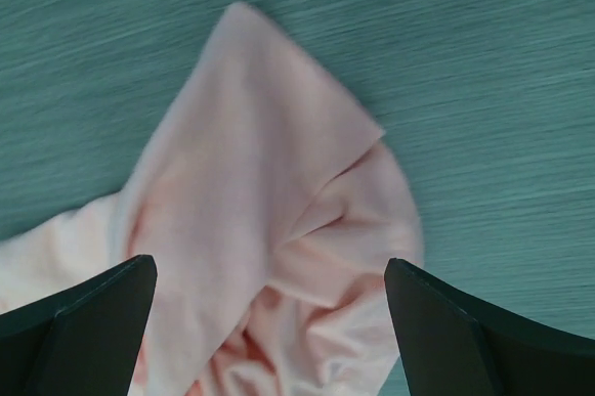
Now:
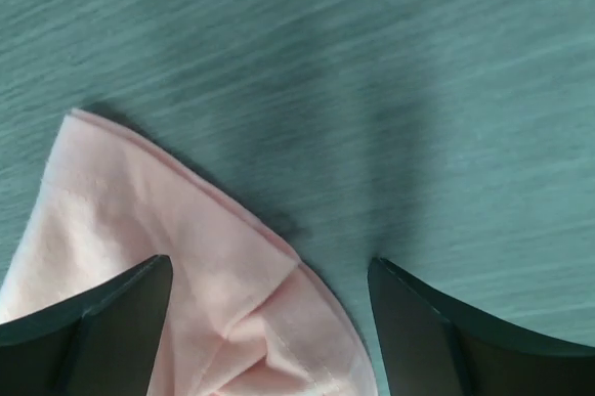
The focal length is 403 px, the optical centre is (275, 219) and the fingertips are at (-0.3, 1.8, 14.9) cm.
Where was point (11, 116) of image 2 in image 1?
[176, 8]
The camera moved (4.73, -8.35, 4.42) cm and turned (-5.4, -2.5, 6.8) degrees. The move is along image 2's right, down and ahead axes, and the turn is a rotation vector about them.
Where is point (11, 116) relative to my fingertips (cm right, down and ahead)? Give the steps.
Same point in image 1: (176, 8)
Lens distortion: small
With the camera's turn undone = (176, 8) rotated by (5.4, 2.5, -6.8) degrees = (162, -27)
Shift in x = 162 - 11 = 151 px
Pixels from centre = 162 - 275 = -113 px
Depth = (focal length · move right - pixels from centre · move ahead) / shift = (403 · 4.73 - (-113) · 4.42) / 151 = (1906.19 - (-499.46)) / 151 = 2405.65 / 151 = 15.9 cm
Right of the camera ≈ -10.5 cm
Down from the camera ≈ -4.2 cm
Offset = (right, down, depth) - fingertips = (-10.5, -4.2, 15.9) - (-0.3, 1.8, 14.9) = (-10.2, -6.0, 1.0) cm
Between the fingers? no
